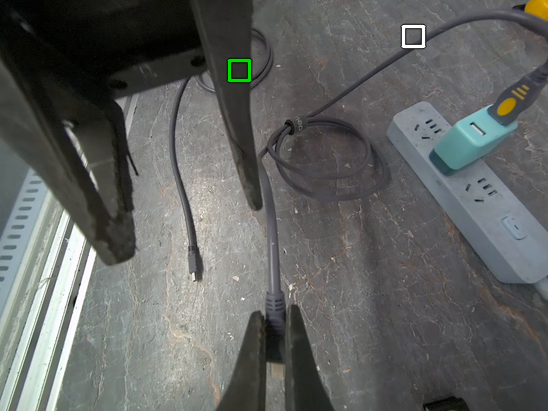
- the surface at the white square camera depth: 31.1 cm
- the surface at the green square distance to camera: 7.3 cm
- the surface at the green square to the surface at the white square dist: 35.6 cm
